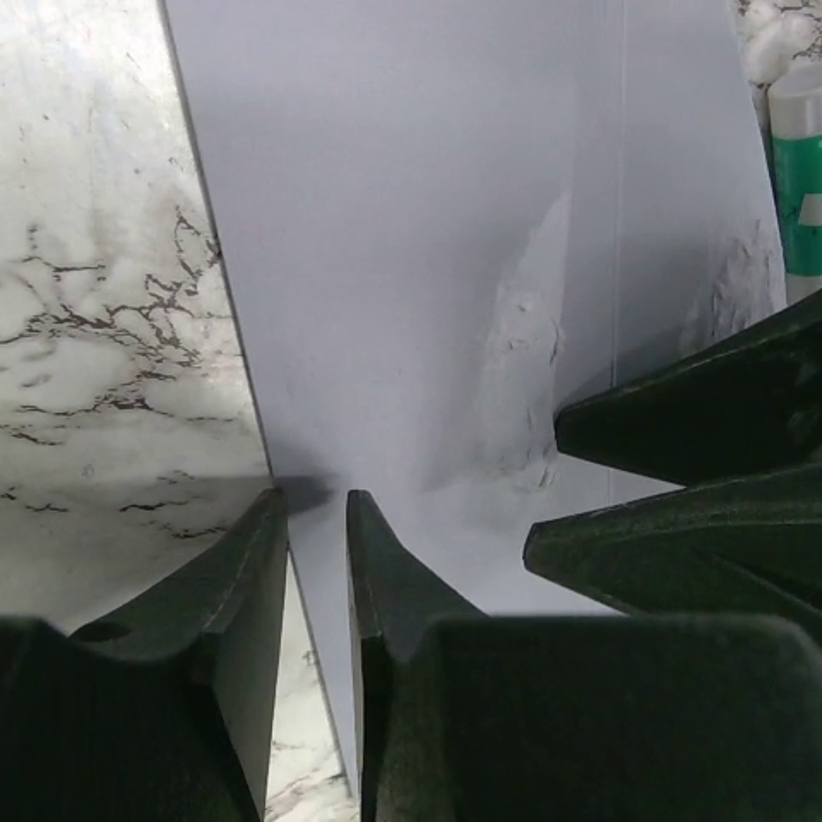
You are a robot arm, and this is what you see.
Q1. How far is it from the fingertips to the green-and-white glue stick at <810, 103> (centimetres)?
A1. Right now, the green-and-white glue stick at <810, 103> is 17.5 centimetres from the gripper tips.

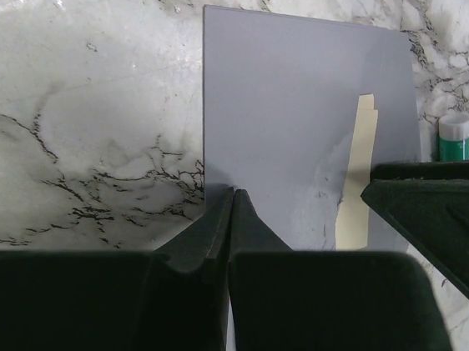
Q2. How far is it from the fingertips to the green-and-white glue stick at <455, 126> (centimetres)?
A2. Right now, the green-and-white glue stick at <455, 126> is 17.1 centimetres from the gripper tips.

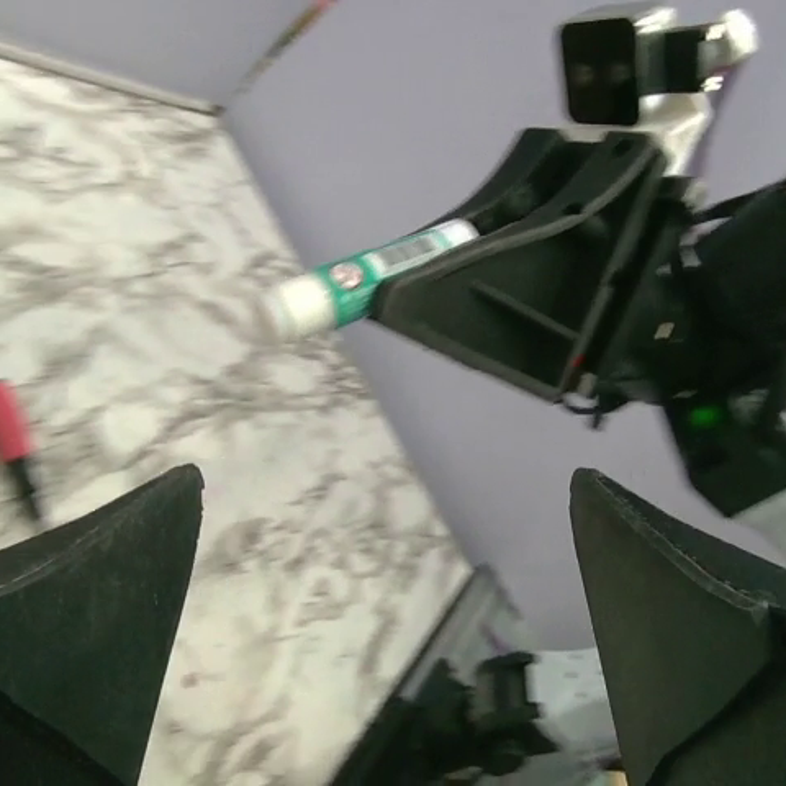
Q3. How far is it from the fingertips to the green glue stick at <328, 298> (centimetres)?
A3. Right now, the green glue stick at <328, 298> is 6.1 centimetres from the gripper tips.

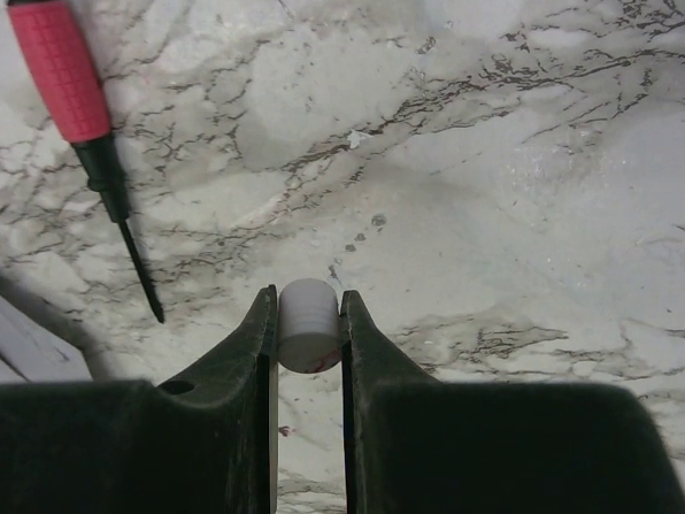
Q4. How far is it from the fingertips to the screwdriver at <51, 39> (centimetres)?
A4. Right now, the screwdriver at <51, 39> is 14.3 centimetres from the gripper tips.

